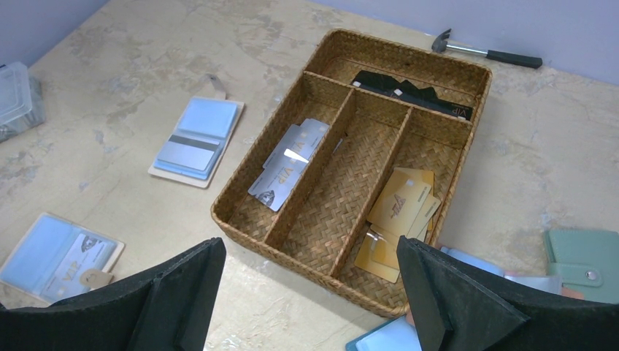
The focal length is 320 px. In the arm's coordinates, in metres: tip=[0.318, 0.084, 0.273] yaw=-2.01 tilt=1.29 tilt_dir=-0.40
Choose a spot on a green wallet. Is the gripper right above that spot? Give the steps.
Green wallet: at (581, 250)
Going straight down, the gripper lands at: (340, 326)
Gap right in the picture ≈ 0.277 m
Gap up in the picture ≈ 0.067 m
Picture right, in the arm's axes = (cos(yaw), sin(yaw)) = (cos(-2.01), sin(-2.01)) = (-0.425, -0.905)
Picture up, in the arm's axes = (-sin(yaw), cos(yaw)) = (0.905, -0.425)
Move = gap right × picture right + gap up × picture up = 0.277 × (-0.425, -0.905) + 0.067 × (0.905, -0.425) = (-0.057, -0.279) m
New position = tip + move = (0.318, 0.084) + (-0.057, -0.279) = (0.261, -0.195) m
Distance to move = √((-0.057)² + (-0.279)²) = 0.285 m
Lined up (within 0.02 m)? 0.285 ≥ 0.02, so no
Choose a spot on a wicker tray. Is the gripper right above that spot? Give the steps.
Wicker tray: at (317, 254)
Going straight down, the gripper lands at: (340, 326)
Gap right in the picture ≈ -0.024 m
Gap up in the picture ≈ 0.085 m
Picture right, in the arm's axes = (cos(yaw), sin(yaw)) = (cos(-2.01), sin(-2.01)) = (-0.425, -0.905)
Picture up, in the arm's axes = (-sin(yaw), cos(yaw)) = (0.905, -0.425)
Move = gap right × picture right + gap up × picture up = -0.024 × (-0.425, -0.905) + 0.085 × (0.905, -0.425) = (0.087, -0.014) m
New position = tip + move = (0.318, 0.084) + (0.087, -0.014) = (0.405, 0.070) m
Distance to move = √(0.087² + (-0.014)²) = 0.088 m
Lined up (within 0.02 m)? 0.088 ≥ 0.02, so no
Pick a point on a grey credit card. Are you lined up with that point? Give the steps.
Grey credit card: at (187, 153)
Going straight down, the gripper lands at: (340, 326)
Gap right in the picture ≈ -0.221 m
Gap up in the picture ≈ 0.247 m
Picture right, in the arm's axes = (cos(yaw), sin(yaw)) = (cos(-2.01), sin(-2.01)) = (-0.425, -0.905)
Picture up, in the arm's axes = (-sin(yaw), cos(yaw)) = (0.905, -0.425)
Move = gap right × picture right + gap up × picture up = -0.221 × (-0.425, -0.905) + 0.247 × (0.905, -0.425) = (0.317, 0.095) m
New position = tip + move = (0.318, 0.084) + (0.317, 0.095) = (0.635, 0.179) m
Distance to move = √(0.317² + 0.095²) = 0.331 m
Lined up (within 0.02 m)? 0.331 ≥ 0.02, so no
